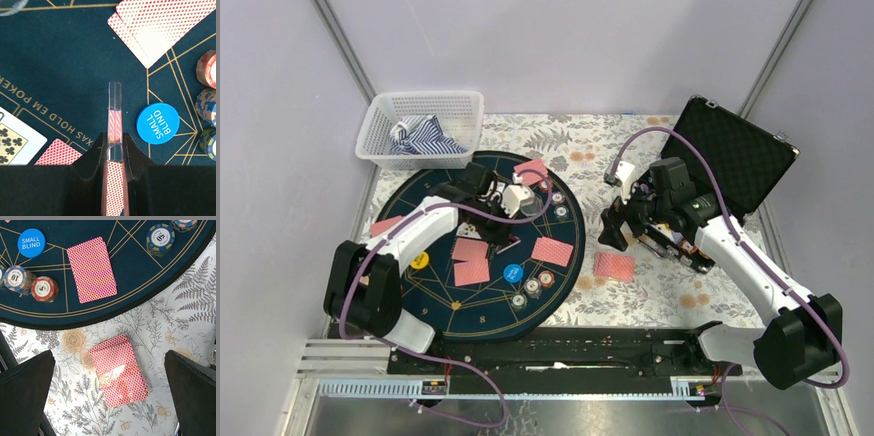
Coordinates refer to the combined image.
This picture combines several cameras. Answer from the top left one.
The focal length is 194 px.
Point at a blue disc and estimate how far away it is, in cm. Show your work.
Location: (158, 123)
Edges: (136, 123), (179, 123)
Size in the image = 179 − 136 = 43 px
Real size ≈ 5.1 cm
Distance = focal length × real size / size in the image = 194 × 5.1 / 43 = 23.0 cm
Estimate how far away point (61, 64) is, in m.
0.191
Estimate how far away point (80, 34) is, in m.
0.185
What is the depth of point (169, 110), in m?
0.216
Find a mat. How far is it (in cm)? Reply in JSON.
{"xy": [40, 54], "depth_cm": 18.6}
